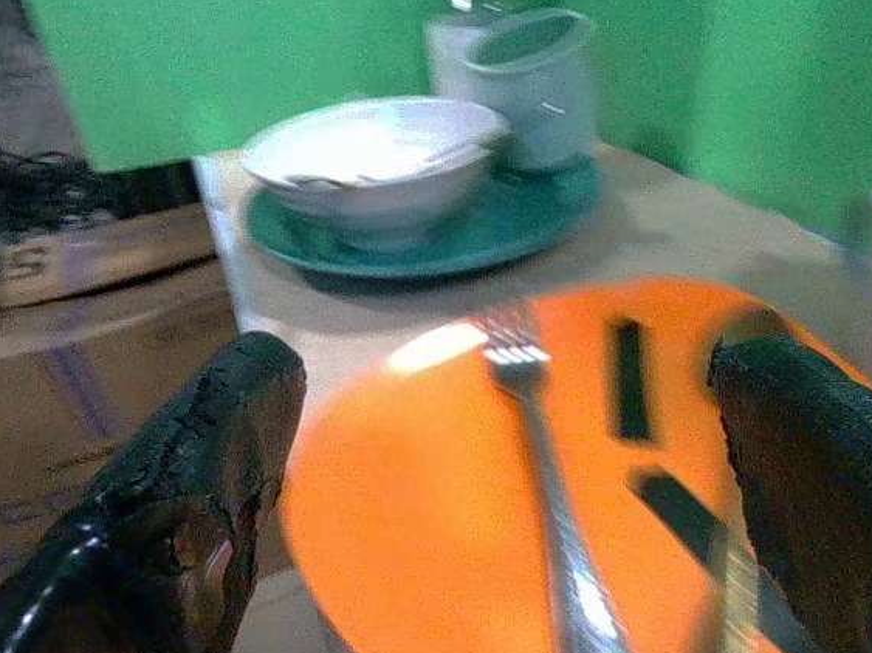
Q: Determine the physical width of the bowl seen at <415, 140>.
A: Probably around 13.9 centimeters.
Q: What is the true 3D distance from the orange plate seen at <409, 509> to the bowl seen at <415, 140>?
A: approx 27.8 centimeters
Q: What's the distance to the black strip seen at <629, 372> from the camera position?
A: 26.7 centimeters from the camera.
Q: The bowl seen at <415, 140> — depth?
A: Roughly 42.5 centimeters from the viewpoint.
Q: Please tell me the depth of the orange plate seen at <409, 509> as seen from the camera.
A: The depth is 21.7 centimeters.
